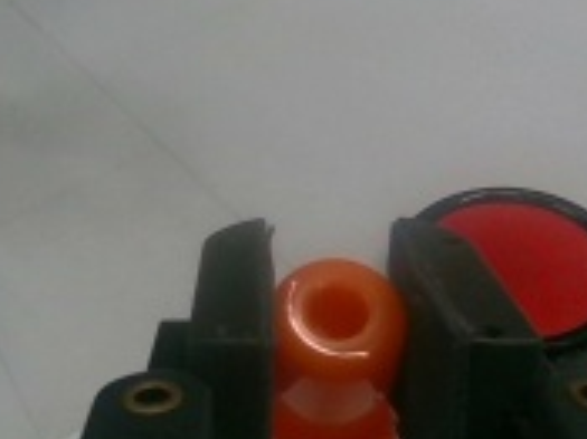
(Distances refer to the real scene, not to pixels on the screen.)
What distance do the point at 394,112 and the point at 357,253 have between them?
0.271 feet

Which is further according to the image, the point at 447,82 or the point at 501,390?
the point at 447,82

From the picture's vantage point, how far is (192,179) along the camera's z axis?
279mm

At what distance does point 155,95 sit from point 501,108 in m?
0.149

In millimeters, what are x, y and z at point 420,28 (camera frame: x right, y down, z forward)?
(59, -89, 346)

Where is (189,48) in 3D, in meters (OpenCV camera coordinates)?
(-0.051, -0.083, 0.358)

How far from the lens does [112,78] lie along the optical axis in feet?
1.128

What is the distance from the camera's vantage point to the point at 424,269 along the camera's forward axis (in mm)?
79

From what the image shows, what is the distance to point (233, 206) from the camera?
0.265 m

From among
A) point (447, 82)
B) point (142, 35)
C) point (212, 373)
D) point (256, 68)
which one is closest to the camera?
point (212, 373)

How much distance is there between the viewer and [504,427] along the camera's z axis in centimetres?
7.1

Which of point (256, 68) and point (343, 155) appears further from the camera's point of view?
point (256, 68)

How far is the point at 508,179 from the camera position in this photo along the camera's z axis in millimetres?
258

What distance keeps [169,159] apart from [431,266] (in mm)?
222

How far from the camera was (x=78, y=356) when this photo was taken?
21.9 centimetres

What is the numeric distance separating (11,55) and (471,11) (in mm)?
231

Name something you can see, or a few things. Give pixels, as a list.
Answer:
- spool-shaped handle (333, 360)

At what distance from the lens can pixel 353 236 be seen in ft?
0.806
